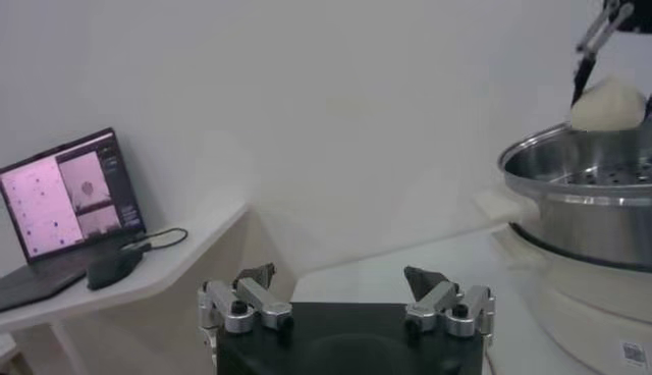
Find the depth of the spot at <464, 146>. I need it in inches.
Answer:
26.7 inches
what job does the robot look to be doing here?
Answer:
It seems to be putting a pale bun-like item into a steamer, or lifting it out.
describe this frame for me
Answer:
A wrist-camera view shows open gripper jaws at the bottom, a laptop on a white surface at left, and another gripper holding a pale bun-like item over a metal steamer at right.
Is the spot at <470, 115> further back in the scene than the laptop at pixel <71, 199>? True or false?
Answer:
false
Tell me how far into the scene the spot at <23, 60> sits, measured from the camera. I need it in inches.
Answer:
29.2 inches
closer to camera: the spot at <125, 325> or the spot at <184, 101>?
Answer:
the spot at <184, 101>
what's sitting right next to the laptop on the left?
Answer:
a black mouse-like object with a cable
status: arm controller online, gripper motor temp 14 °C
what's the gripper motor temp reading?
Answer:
The gripper motor temp is 14 °C.
